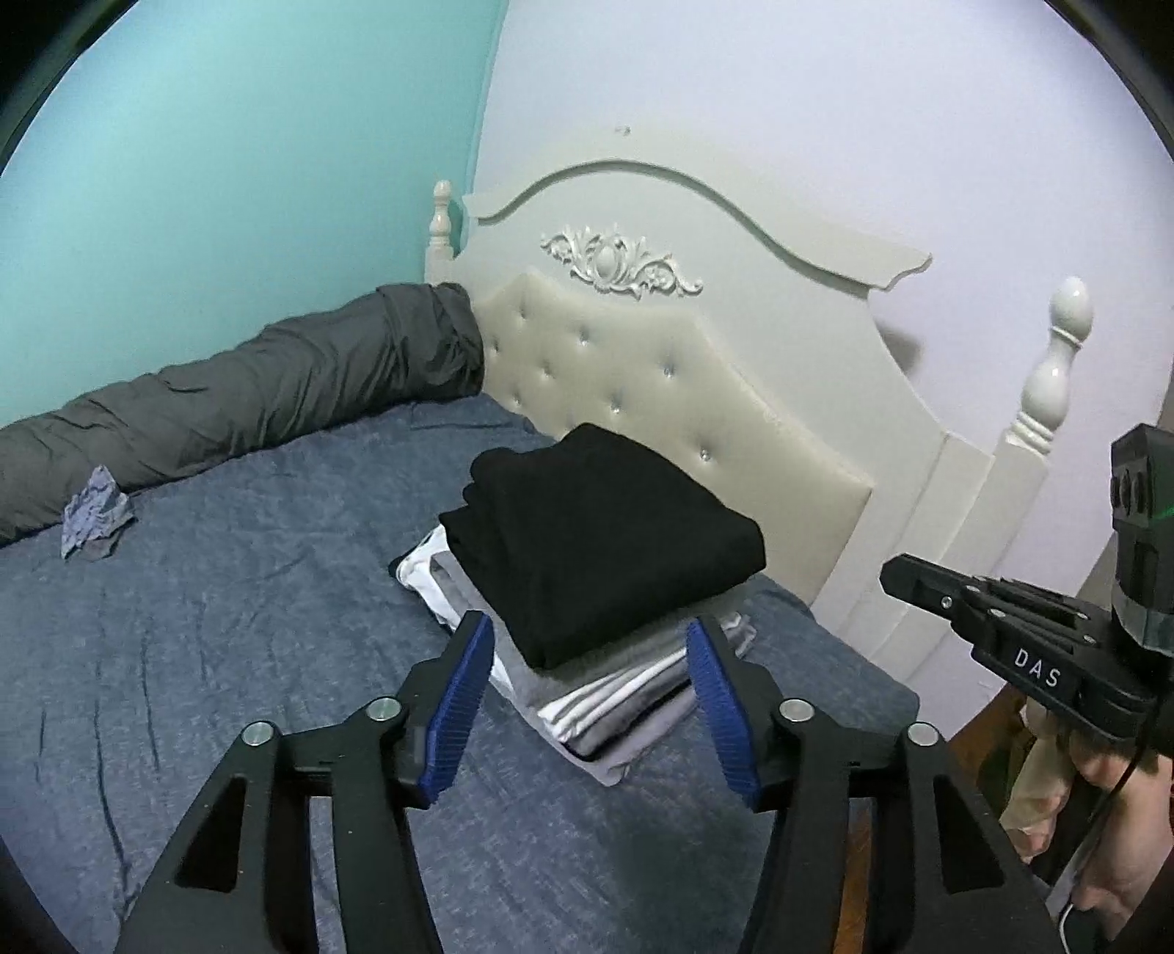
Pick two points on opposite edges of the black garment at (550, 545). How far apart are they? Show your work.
Real span ≈ 22.5 cm
Opposite edges: (472, 580), (695, 481)
Span in the image = √((695 − 472)² + (580 − 481)²) = 244 px
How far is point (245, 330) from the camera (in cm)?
88.0
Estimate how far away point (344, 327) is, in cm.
90.9
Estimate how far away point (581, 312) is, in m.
0.78
